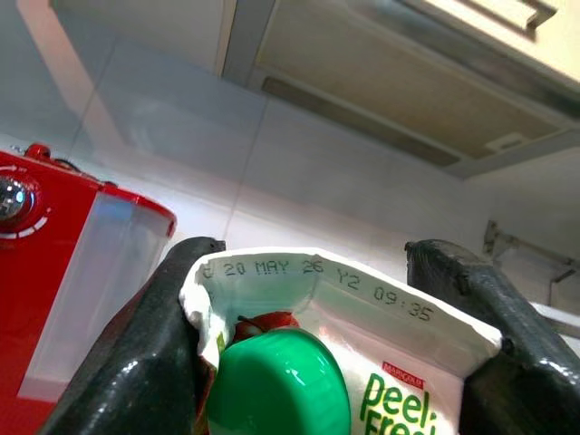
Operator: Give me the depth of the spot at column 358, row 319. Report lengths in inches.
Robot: Around 2.7 in
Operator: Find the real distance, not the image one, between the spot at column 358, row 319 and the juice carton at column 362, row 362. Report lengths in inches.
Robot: Around 0.3 in
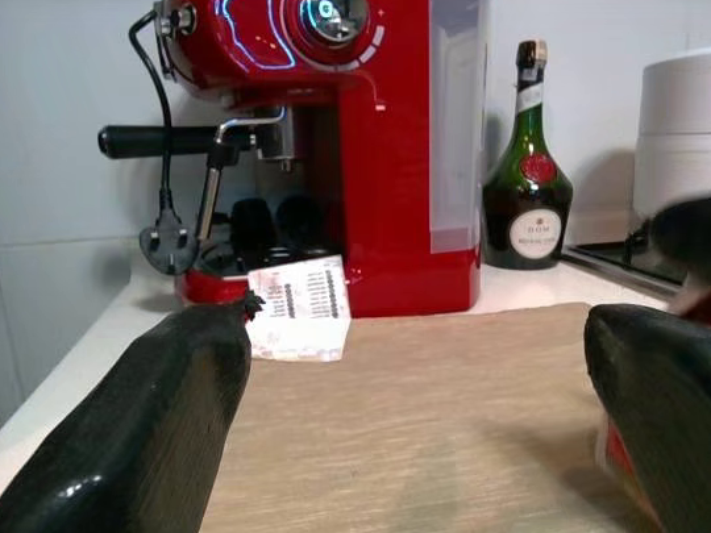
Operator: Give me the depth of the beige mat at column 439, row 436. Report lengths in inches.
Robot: Around 10.0 in
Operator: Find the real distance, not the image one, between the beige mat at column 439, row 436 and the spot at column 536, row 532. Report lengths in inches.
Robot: Around 2.8 in
